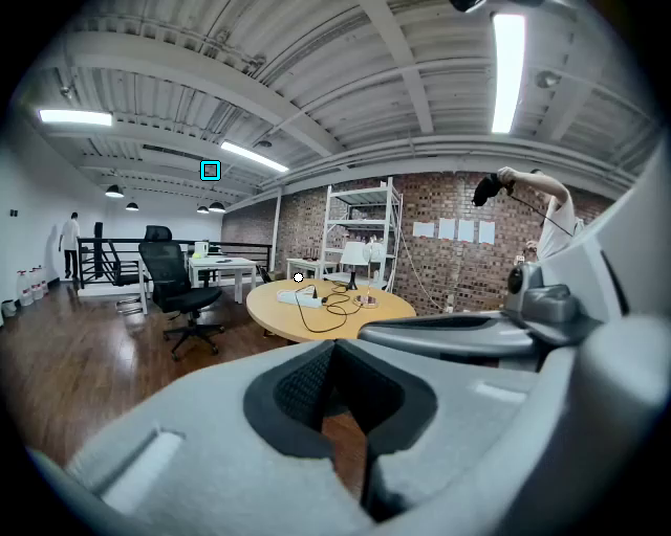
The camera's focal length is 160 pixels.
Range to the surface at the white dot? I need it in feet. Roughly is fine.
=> 12 feet
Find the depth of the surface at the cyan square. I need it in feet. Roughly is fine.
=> 10 feet
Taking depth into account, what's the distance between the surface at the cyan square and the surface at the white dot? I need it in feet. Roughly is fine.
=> 12 feet
